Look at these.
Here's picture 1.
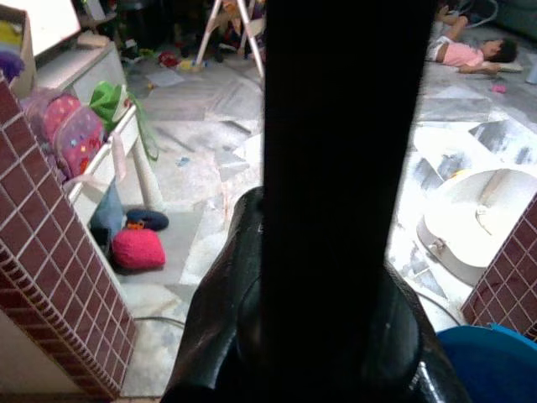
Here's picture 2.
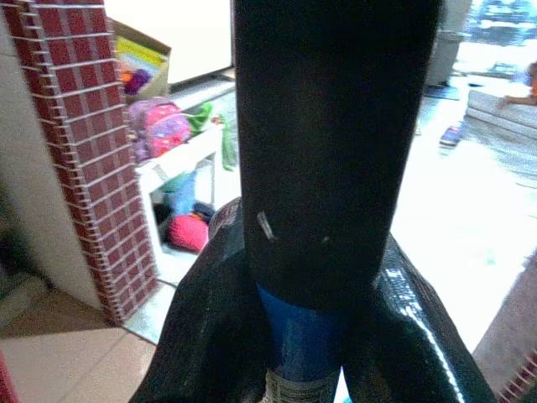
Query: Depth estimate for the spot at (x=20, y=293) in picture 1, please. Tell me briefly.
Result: 50.9 cm from the camera.
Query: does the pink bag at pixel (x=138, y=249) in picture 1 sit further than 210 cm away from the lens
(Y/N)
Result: N
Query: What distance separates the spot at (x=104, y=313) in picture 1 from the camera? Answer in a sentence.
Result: I'd estimate 72.2 cm.
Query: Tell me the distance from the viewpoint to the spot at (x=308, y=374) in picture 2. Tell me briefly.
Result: About 7.0 cm.
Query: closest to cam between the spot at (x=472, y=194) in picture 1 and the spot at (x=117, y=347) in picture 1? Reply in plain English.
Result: The spot at (x=117, y=347) in picture 1, by the look of it.
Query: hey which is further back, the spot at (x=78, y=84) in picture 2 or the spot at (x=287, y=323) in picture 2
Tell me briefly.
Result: the spot at (x=78, y=84) in picture 2
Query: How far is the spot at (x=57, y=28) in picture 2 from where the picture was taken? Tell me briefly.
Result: Roughly 63.0 cm.
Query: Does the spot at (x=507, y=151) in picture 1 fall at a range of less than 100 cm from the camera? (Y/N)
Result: N
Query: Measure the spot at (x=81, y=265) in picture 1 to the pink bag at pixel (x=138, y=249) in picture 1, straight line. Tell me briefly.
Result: About 37.1 cm apart.
